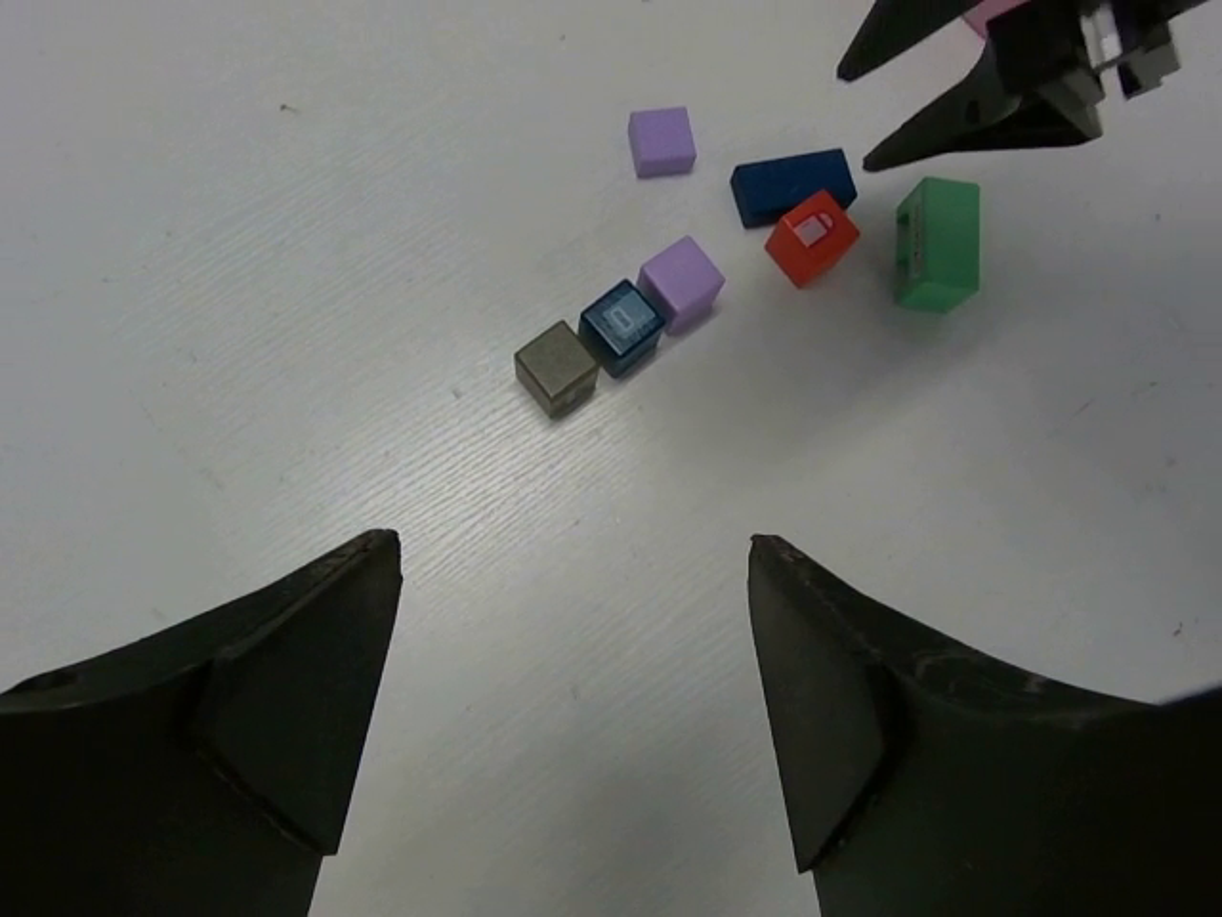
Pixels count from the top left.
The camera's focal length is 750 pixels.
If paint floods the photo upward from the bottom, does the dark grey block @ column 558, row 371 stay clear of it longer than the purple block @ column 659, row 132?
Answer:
No.
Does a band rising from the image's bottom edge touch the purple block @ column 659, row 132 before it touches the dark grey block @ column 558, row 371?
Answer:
No.
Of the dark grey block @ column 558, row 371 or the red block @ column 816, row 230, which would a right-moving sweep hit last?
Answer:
The red block.
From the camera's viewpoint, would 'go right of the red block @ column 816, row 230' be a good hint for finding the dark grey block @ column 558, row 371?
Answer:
No.
